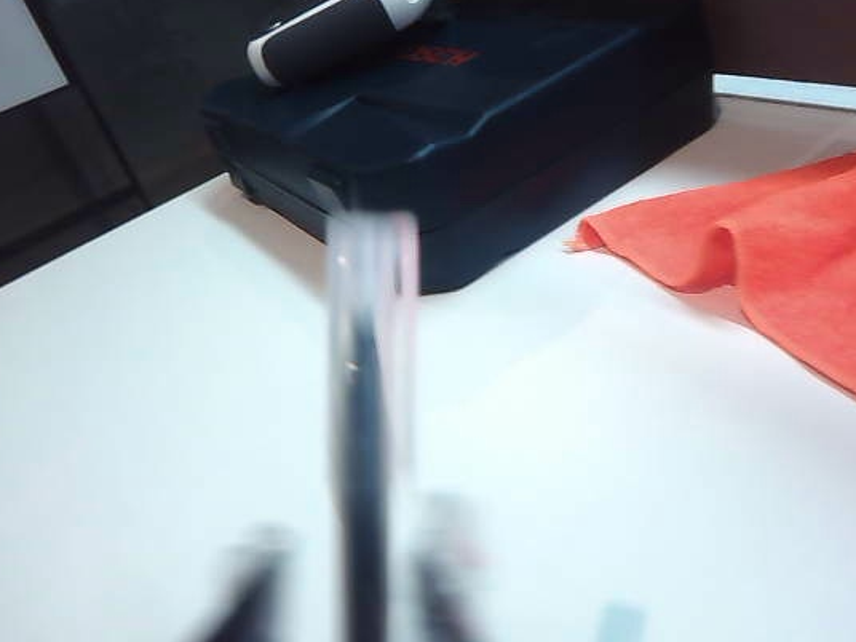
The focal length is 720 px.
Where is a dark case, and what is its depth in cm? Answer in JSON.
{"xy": [489, 99], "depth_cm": 42.6}
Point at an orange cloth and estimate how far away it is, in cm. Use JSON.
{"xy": [808, 253], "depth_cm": 33.5}
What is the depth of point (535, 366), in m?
0.359
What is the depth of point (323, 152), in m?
0.443
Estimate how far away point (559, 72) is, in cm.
42.8
